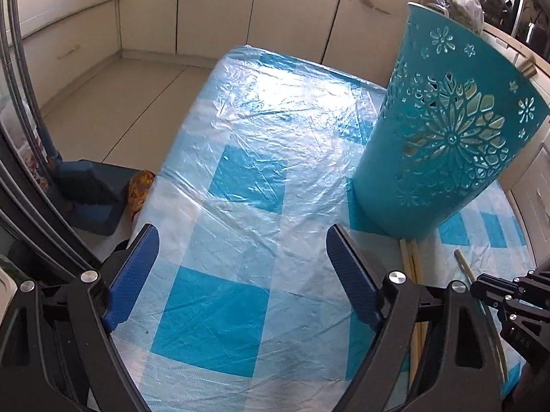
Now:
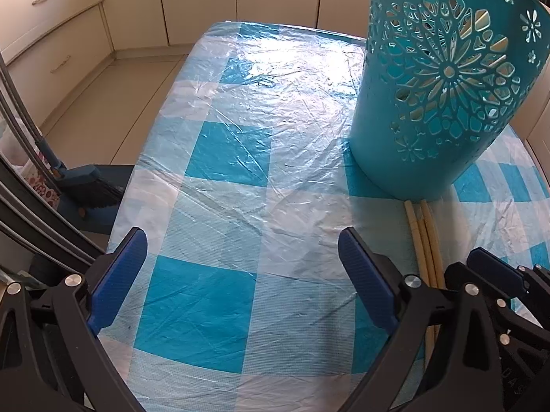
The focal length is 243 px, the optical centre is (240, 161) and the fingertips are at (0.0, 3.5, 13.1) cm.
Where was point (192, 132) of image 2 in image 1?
[214, 152]
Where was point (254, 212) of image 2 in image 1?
[270, 235]
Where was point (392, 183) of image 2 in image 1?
[387, 222]
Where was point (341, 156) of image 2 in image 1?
[345, 194]
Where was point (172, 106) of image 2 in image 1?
[196, 123]
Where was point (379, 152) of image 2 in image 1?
[381, 194]
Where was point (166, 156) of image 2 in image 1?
[189, 172]
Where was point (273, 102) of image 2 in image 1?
[289, 136]
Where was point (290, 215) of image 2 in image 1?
[300, 241]
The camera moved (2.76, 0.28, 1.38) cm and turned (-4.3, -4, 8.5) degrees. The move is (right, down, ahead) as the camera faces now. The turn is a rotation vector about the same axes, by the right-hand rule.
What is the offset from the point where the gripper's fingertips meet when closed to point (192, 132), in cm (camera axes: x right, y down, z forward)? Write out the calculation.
Same point in image 1: (214, 152)
Lens distortion: small
Without the rotation = (214, 152) rotated by (4.3, 4, -8.5) degrees = (229, 137)
Parallax in x = 229 - 192 = 37 px
Pixels from centre = 229 - 240 = -11 px
Depth = (focal length × move right - pixels from centre × move ahead) / parallax = (243 × 2.76 - (-11) × 1.38) / 37 = (670.68 - (-15.18)) / 37 = 685.86 / 37 = 18.5 cm
Right of the camera ≈ -3.8 cm
Down from the camera ≈ -2.3 cm
From the fingertips = (right, down, depth) - fingertips = (-3.8, -2.3, 18.5) - (0.0, 3.5, 13.1) = (-3.8, -5.8, 5.4) cm
Between the fingers? no
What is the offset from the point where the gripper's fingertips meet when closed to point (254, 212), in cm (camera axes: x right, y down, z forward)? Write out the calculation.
Same point in image 1: (270, 235)
Lens distortion: small
Without the rotation = (270, 235) rotated by (4.3, 4, -8.5) degrees = (296, 210)
Parallax in x = 296 - 254 = 42 px
Pixels from centre = 296 - 240 = 56 px
Depth = (focal length × move right - pixels from centre × move ahead) / parallax = (243 × 2.76 - 56 × 1.38) / 42 = (670.68 - 77.28) / 42 = 593.4 / 42 = 14.1 cm
Right of the camera = (x - centre x) × depth / focal length = (254 - 240) × 14.1 / 243 = 0.8 cm
Down from the camera = (y - centre y) × depth / focal length = (212 - 161) × 14.1 / 243 = 3.0 cm
From the fingertips = (right, down, depth) - fingertips = (0.8, 3.0, 14.1) - (0.0, 3.5, 13.1) = (0.8, -0.5, 1.0) cm
Between the fingers? maybe
